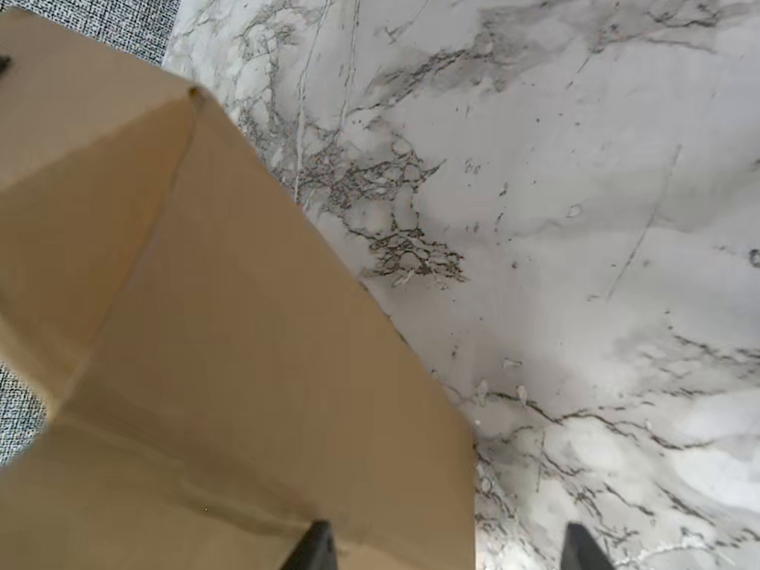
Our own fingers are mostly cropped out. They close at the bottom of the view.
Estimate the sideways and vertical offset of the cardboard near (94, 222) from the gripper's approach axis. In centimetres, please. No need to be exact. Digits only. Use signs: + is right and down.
[-6, -6]
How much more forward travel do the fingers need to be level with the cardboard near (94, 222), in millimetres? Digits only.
16
